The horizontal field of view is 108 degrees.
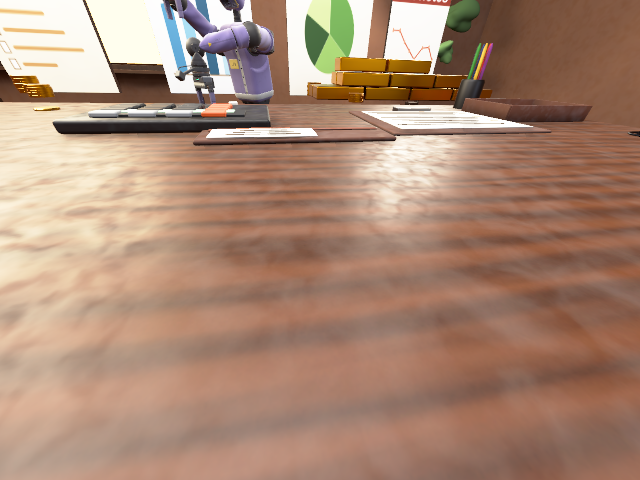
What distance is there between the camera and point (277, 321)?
0.169 metres

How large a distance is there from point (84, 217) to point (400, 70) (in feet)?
5.900

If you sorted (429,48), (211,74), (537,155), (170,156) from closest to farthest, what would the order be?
1. (170,156)
2. (537,155)
3. (211,74)
4. (429,48)

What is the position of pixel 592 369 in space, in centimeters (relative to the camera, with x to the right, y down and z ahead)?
(17.0, 8.1, 14.7)

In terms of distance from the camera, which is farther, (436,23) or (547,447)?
(436,23)

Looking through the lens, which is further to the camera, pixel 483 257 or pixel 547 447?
pixel 483 257

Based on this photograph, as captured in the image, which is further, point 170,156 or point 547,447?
point 170,156

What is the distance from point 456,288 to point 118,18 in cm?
384.2

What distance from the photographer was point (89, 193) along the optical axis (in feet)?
1.069

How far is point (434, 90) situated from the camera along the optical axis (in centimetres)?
153.6

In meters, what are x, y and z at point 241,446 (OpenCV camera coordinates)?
(-0.038, 0.099, 0.112)

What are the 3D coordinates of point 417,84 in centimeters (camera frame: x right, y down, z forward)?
(62.2, -99.1, 149.5)

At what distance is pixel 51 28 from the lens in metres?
1.486

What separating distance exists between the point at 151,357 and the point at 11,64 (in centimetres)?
267.4

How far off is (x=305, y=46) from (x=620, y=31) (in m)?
2.623

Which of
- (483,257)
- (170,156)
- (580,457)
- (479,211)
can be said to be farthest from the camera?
(170,156)

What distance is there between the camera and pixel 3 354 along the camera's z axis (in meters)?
0.145

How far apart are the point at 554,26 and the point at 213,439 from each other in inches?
158.04

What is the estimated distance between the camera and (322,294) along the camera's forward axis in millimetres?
190

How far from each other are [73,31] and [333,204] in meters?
2.385

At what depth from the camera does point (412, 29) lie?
1845 millimetres

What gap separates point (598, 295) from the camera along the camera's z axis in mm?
197

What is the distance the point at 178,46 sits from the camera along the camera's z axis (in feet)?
5.527
